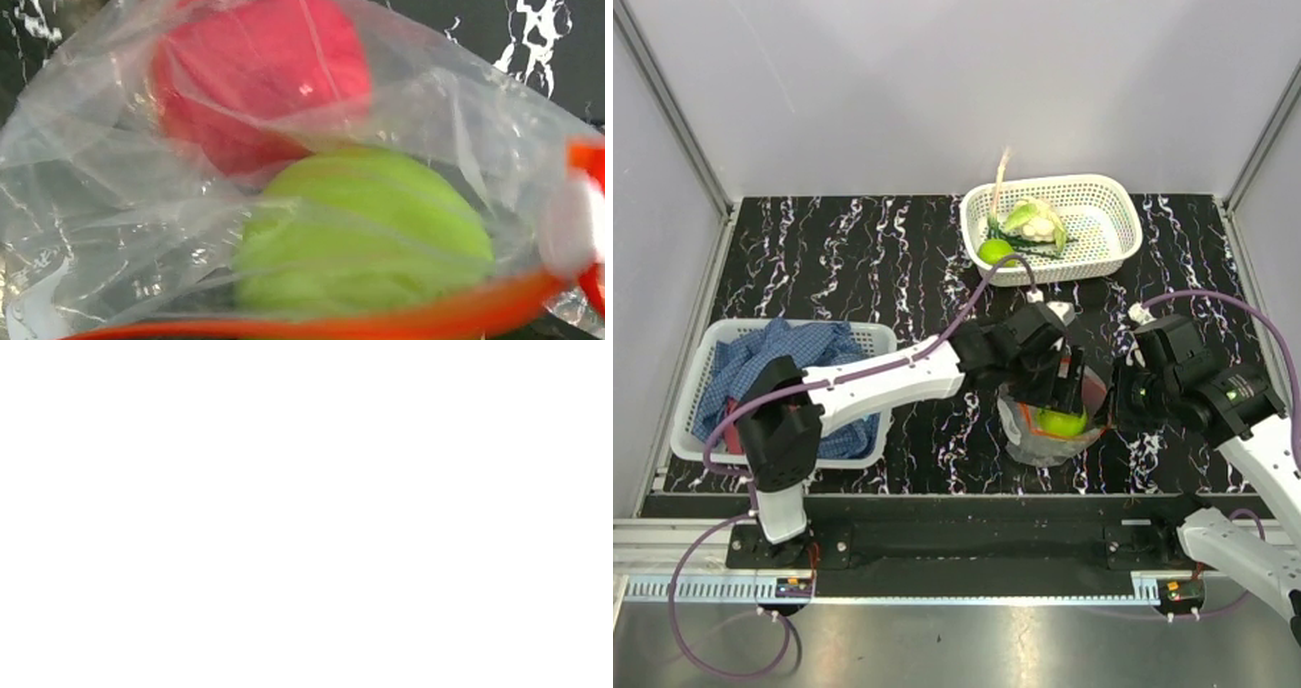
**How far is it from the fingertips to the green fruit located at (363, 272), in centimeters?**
2.6 centimeters

